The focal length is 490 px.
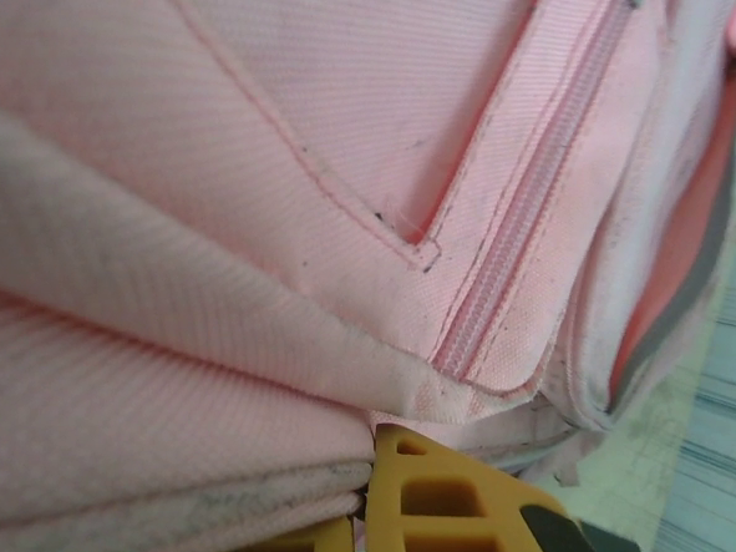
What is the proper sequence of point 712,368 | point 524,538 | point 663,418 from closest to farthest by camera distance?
1. point 524,538
2. point 663,418
3. point 712,368

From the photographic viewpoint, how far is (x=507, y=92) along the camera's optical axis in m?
0.116

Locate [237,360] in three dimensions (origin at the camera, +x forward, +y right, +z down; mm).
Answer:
(63, -17, 11)

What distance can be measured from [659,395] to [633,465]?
0.250 ft

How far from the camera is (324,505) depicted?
0.063 metres

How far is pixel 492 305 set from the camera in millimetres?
116

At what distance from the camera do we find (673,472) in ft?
2.026

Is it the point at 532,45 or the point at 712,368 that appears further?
the point at 712,368

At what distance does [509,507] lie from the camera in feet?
0.206

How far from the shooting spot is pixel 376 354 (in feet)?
0.274

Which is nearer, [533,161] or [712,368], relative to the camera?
[533,161]

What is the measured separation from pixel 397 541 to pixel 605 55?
13.1 centimetres

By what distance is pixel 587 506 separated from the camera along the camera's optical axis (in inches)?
16.69

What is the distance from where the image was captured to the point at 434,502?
7.3 cm

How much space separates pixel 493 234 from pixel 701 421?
2.354 feet

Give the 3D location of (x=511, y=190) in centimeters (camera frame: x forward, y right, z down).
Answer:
(12.0, 3.5, -2.1)

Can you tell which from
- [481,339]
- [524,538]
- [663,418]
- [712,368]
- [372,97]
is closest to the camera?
[524,538]

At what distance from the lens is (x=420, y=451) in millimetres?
80

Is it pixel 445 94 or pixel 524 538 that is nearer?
pixel 524 538

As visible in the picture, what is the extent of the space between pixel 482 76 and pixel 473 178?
0.024 metres

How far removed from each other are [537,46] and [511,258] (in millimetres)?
52

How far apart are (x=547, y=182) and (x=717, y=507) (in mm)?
737

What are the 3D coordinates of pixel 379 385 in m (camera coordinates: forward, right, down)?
(0.087, 0.002, 0.020)
